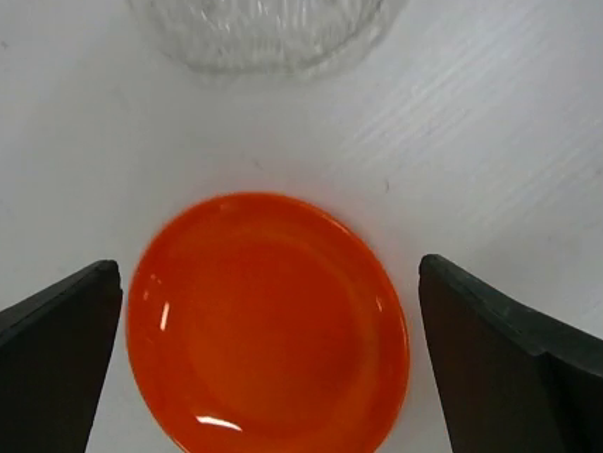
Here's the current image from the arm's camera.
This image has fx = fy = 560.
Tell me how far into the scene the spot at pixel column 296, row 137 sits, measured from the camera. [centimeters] From the lens, the spot at pixel column 296, row 137 is about 27.3 centimeters away.
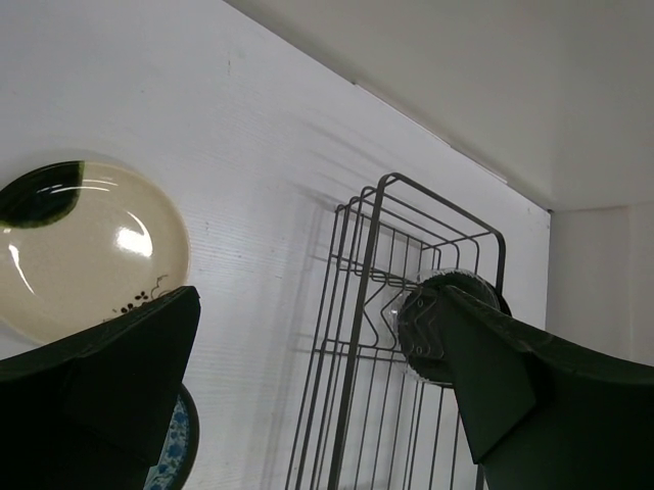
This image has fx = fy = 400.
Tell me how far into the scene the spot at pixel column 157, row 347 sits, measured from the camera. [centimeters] From the lens, the spot at pixel column 157, row 347 is about 11.3 centimeters away.
